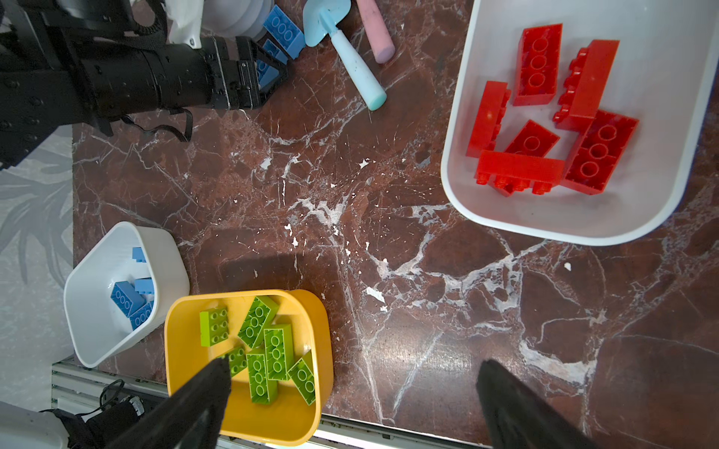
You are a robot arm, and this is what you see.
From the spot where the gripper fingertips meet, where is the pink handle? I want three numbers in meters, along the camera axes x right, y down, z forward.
(0.032, -0.272, 0.209)
